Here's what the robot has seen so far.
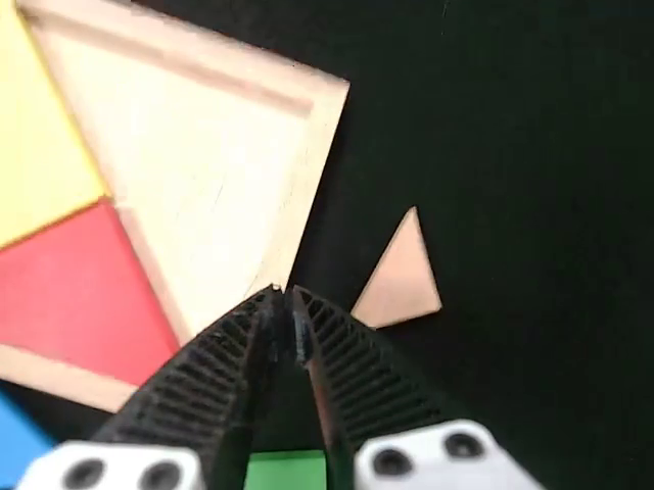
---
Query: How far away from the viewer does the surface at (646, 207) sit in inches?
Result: Close to 6.9 in.
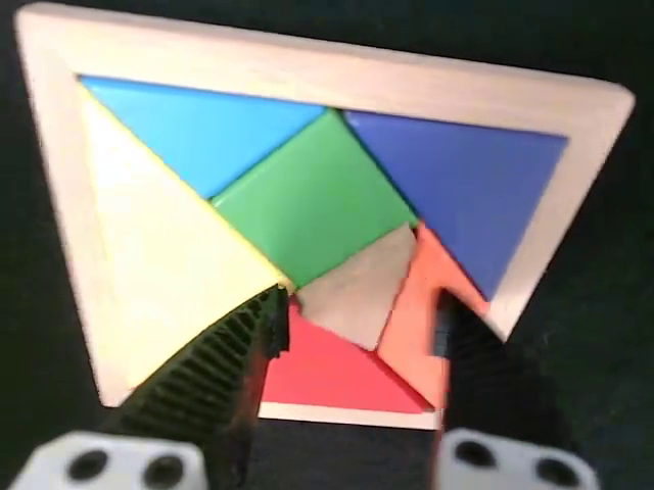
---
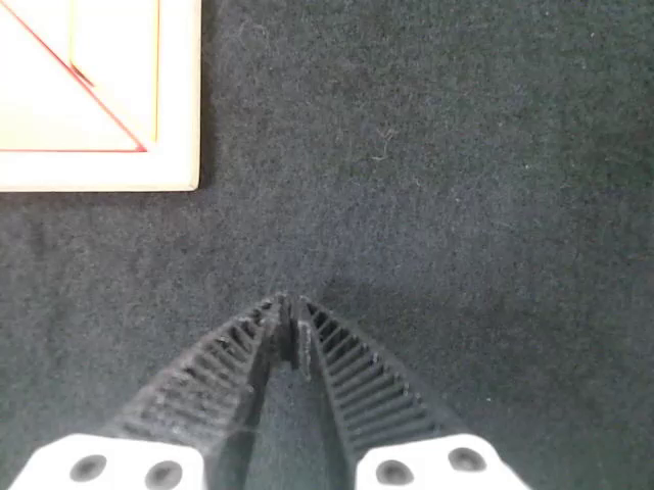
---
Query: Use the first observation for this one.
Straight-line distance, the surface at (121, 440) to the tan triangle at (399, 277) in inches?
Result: I get 4.1 in.
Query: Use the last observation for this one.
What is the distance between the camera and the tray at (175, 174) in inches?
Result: That's 5.4 in.
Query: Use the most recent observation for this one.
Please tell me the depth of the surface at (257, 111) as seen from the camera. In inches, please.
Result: 5.6 in from the camera.
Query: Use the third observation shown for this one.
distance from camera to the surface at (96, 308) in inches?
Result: I'd estimate 5.5 in.
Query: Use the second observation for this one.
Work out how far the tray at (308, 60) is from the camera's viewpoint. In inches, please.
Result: The depth is 3.5 in.
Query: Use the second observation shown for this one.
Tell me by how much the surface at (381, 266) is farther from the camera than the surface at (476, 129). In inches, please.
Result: Just about 0.8 in.
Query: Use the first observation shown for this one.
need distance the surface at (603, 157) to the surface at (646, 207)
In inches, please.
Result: Roughly 1.0 in.
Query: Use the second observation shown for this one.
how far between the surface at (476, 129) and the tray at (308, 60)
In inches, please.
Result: Approximately 1.5 in.
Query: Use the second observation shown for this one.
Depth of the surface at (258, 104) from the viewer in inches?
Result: Depth: 3.8 in.
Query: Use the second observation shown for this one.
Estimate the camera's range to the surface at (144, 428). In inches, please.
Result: The surface at (144, 428) sits about 3.2 in away.
